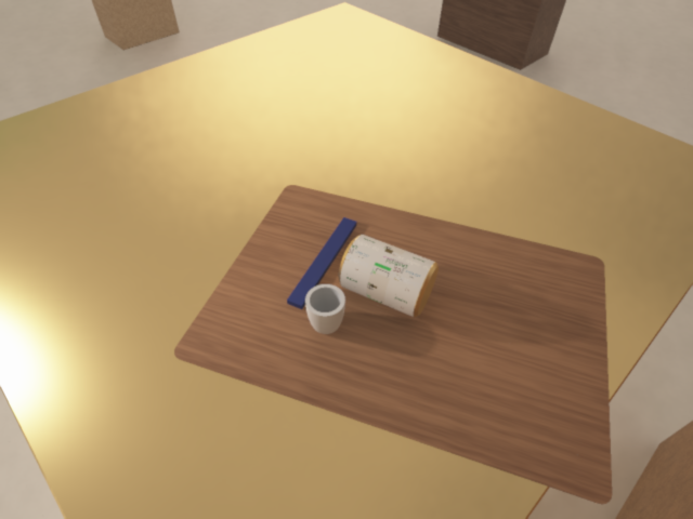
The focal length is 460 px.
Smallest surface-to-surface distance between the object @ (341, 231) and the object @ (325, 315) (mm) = 16
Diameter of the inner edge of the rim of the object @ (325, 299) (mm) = 38
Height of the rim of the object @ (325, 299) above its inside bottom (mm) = 43
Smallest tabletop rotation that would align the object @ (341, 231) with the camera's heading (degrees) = 24
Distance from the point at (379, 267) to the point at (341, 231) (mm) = 142
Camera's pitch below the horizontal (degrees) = 48
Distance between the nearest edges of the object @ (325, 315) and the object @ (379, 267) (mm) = 19
